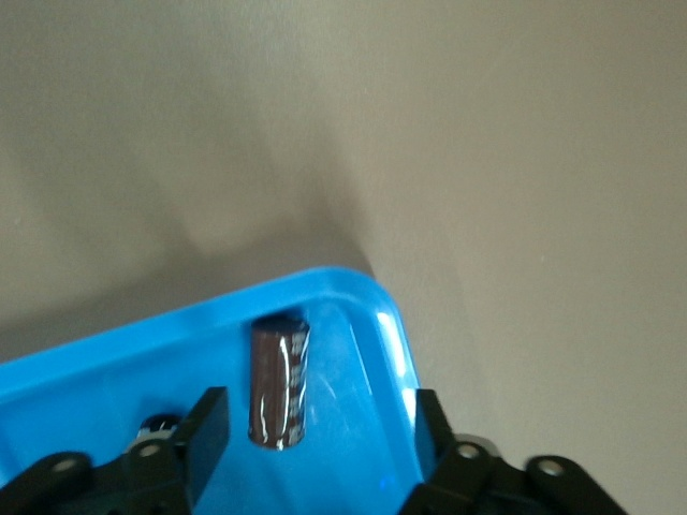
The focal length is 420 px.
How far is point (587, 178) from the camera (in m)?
0.229
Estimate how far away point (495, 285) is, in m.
0.235
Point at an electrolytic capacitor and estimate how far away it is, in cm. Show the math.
Position in the image: (279, 381)
Endpoints: (250, 379), (305, 382)
Span in pixels = √((305 − 250)² + (382 − 379)²) = 55 px
Physical span ≈ 2.7 cm
Distance = focal length × physical span ÷ span in pixels = 420 × 2.7 ÷ 55 = 20.6 cm
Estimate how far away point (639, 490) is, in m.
0.276
